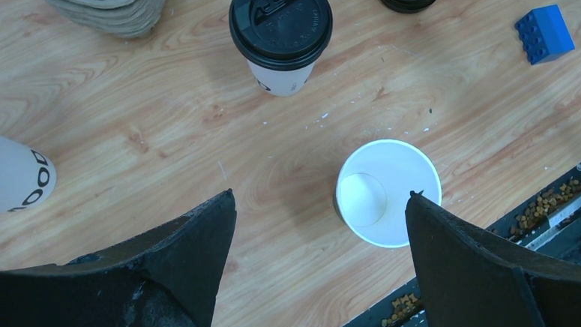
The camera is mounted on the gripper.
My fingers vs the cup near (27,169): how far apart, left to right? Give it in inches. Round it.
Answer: left 11 inches
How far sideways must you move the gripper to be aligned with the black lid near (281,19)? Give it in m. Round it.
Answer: left 0.03 metres
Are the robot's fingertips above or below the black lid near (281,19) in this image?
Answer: below
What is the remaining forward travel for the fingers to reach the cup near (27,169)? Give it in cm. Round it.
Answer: 10 centimetres
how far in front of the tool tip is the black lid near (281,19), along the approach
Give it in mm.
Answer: 184 millimetres
